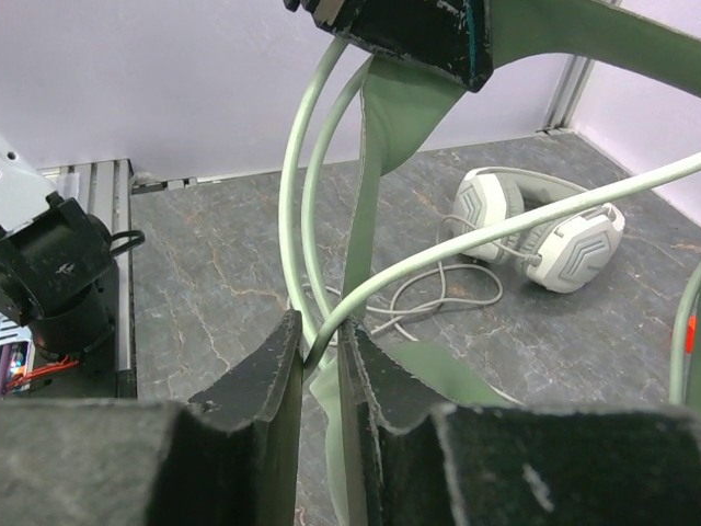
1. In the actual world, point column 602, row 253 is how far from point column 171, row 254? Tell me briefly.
~45.6 cm
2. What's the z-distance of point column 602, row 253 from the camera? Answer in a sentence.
That's 48.2 cm.
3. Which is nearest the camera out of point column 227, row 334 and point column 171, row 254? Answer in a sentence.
Point column 227, row 334 is closest.
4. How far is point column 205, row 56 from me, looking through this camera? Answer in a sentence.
The depth is 60.1 cm.
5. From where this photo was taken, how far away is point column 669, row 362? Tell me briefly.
Close to 47.4 cm.
